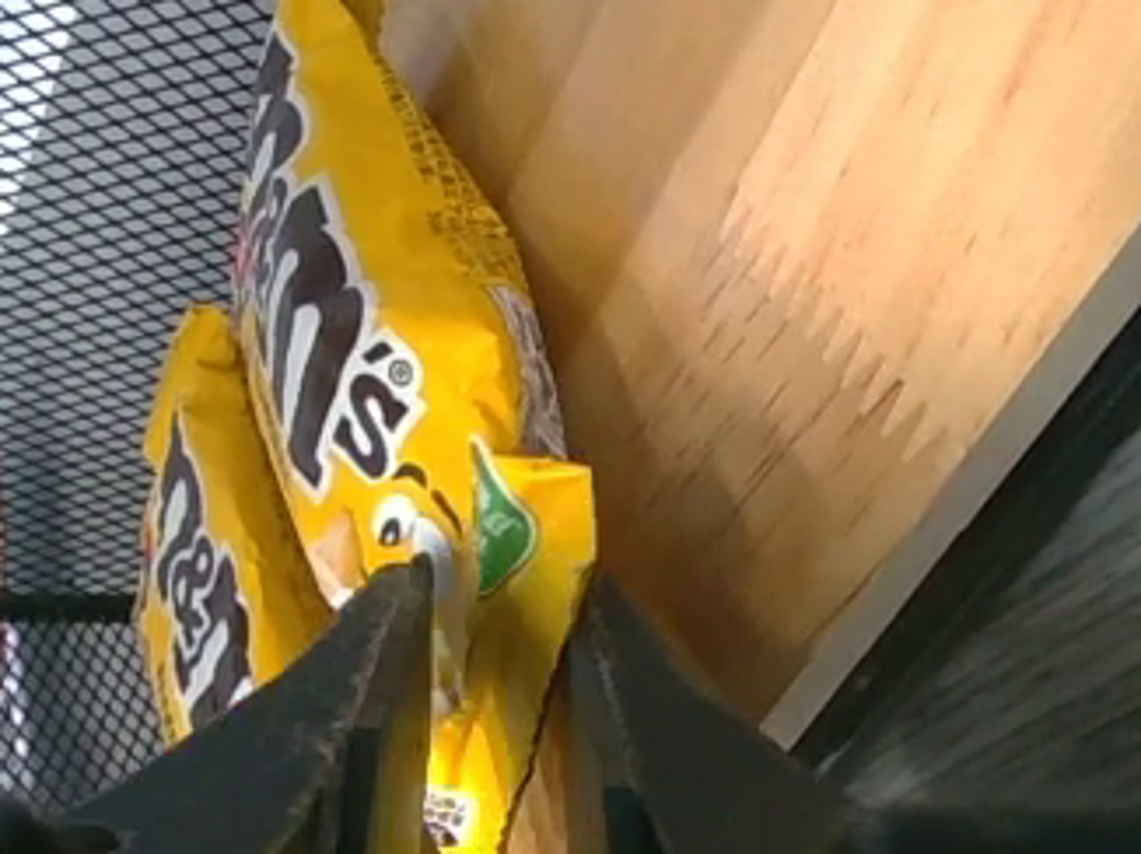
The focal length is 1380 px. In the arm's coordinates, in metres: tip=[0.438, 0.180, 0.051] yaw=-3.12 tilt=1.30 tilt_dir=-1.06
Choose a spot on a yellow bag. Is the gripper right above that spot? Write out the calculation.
Yellow bag: at (404, 386)
Spot straight below the gripper: (487, 611)
Error right in the image ≈ 0.001 m
Error up in the image ≈ 0.024 m
Image right, in the arm's axes = (cos(yaw), sin(yaw)) = (cos(-3.12), sin(-3.12)) = (-1.000, -0.022)
Image up, in the arm's axes = (-sin(yaw), cos(yaw)) = (0.022, -1.000)
Move = error right · image right + error up · image up = 0.001 · (-1.000, -0.022) + 0.024 · (0.022, -1.000) = (0.000, -0.024) m
Target = tip + move = (0.438, 0.180) + (0.000, -0.024) = (0.438, 0.156) m
Distance to move = √(0.000² + (-0.024)²) = 0.024 m
Lined up (within 0.02 m)? 0.024 ≥ 0.02, so no
